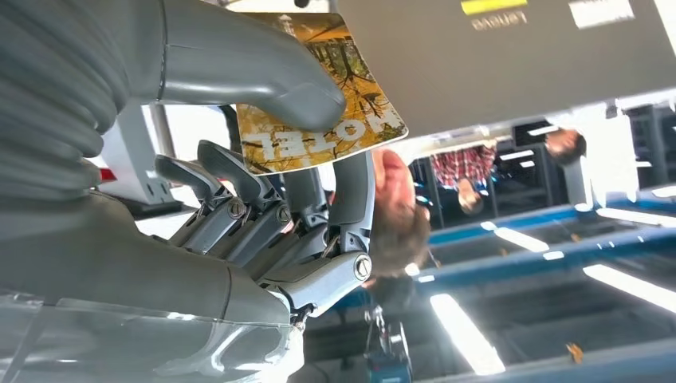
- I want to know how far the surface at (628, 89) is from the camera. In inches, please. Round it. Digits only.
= 17
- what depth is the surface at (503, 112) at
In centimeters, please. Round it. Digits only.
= 44
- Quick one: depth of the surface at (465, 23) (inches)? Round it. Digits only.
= 18
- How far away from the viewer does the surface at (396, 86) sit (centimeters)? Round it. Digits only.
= 45
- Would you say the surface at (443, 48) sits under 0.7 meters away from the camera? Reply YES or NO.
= YES
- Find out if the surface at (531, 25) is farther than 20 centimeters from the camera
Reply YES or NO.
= YES
